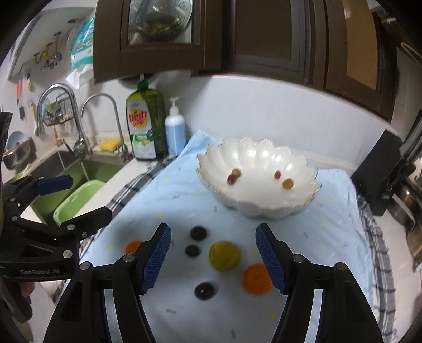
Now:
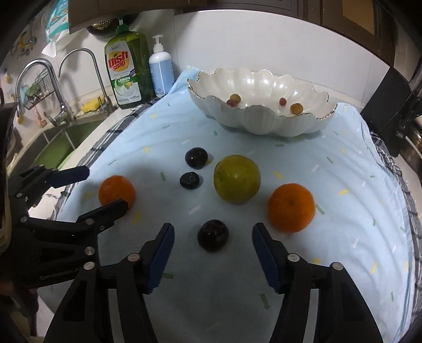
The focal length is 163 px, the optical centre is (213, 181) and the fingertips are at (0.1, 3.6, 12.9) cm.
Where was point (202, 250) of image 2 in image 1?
[197, 298]
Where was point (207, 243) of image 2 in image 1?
[200, 295]
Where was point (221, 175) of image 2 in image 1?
[214, 254]
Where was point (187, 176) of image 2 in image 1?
[190, 248]
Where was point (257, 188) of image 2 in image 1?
[238, 263]
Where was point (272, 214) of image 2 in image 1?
[244, 283]
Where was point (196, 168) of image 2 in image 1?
[197, 241]
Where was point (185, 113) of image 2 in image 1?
[193, 182]
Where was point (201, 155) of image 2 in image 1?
[201, 232]
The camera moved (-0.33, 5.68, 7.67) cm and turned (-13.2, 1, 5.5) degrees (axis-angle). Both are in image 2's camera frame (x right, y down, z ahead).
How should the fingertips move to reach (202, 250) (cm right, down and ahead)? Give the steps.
Same point in image 1: (197, 298)
Lens distortion: too large to triangulate
Depth: about 13.8 cm
Right of the camera: about -1.0 cm
Down from the camera: about 6.2 cm
From the fingertips = (right, down, depth) - fingertips = (-1.0, 6.2, 13.8) - (0.1, 3.6, 12.9) = (-1.1, 2.6, 0.9) cm
Between the fingers? no
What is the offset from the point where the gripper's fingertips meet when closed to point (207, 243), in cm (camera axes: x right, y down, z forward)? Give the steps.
Same point in image 1: (200, 295)
Lens distortion: too large to triangulate
Depth: about 12.8 cm
Right of the camera: about -0.5 cm
Down from the camera: about 5.2 cm
From the fingertips = (right, down, depth) - fingertips = (-0.5, 5.2, 12.8) - (0.1, 3.6, 12.9) = (-0.6, 1.6, -0.1) cm
Between the fingers? maybe
